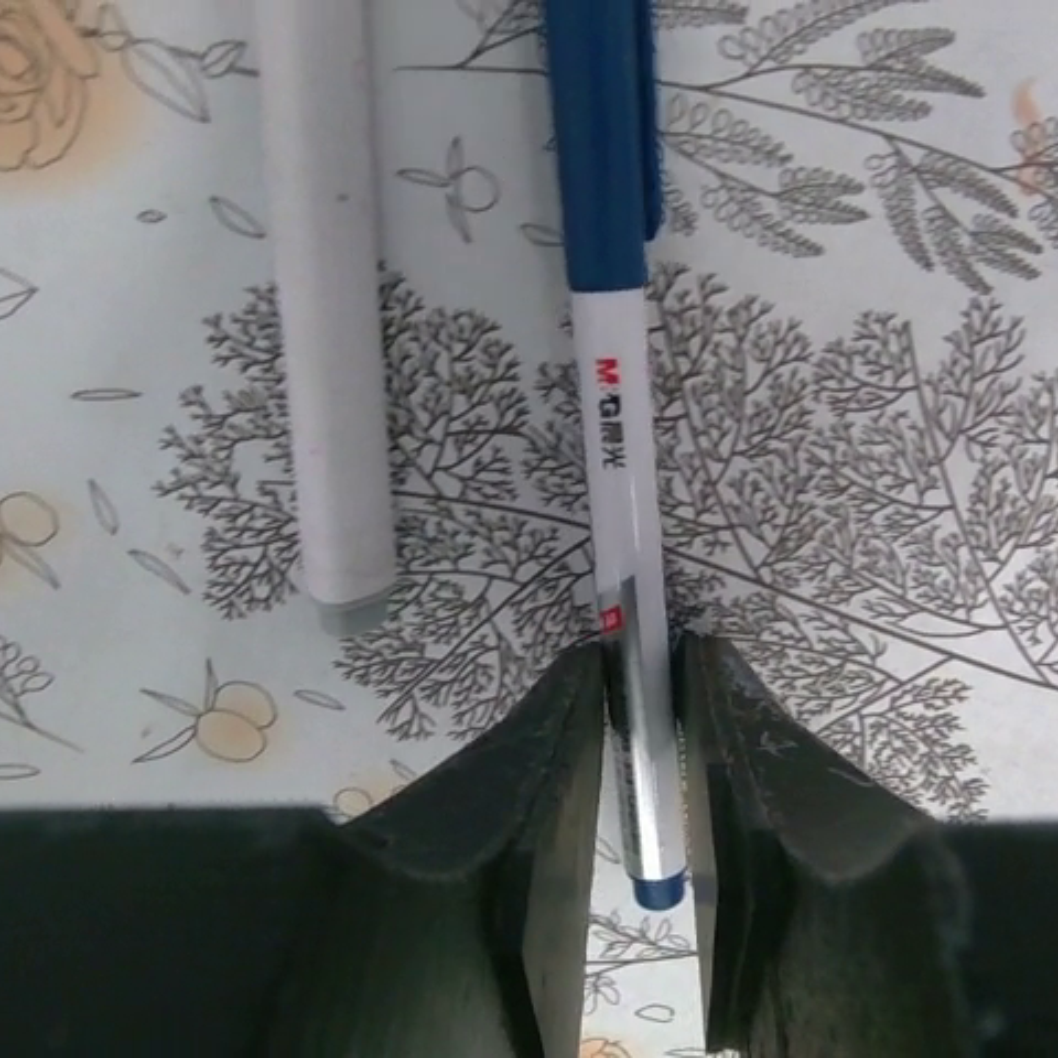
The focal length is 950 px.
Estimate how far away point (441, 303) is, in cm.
13.2
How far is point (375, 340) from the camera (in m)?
0.13
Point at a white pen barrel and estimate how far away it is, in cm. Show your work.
Position in the image: (340, 137)
Edge pixels: (281, 318), (378, 313)
Size in pixels = √((378 − 281)² + (318 − 313)²) = 97 px
Physical size ≈ 1.2 cm
Distance from the camera = focal length × physical size ÷ size in pixels = 950 × 1.2 ÷ 97 = 11.8 cm
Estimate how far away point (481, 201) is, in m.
0.13
